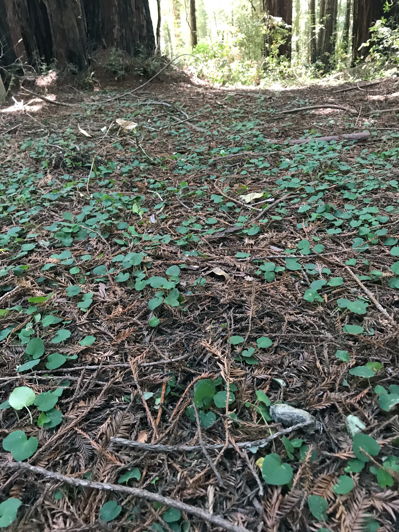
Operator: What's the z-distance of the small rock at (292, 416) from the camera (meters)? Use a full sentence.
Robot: Relative to the camera, the small rock at (292, 416) sits at a depth of 0.424 meters.
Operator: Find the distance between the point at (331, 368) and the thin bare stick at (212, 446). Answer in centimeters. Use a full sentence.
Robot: The actual distance between the point at (331, 368) and the thin bare stick at (212, 446) is close to 18.6 centimeters.
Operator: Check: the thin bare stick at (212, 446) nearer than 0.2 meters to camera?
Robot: No.
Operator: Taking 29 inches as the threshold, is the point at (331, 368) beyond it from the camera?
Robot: No.
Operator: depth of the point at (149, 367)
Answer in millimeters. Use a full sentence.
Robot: The point at (149, 367) is at a depth of 509 millimeters.
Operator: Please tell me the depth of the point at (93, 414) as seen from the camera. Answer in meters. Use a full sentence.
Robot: The camera is separated from the point at (93, 414) by 0.463 meters.
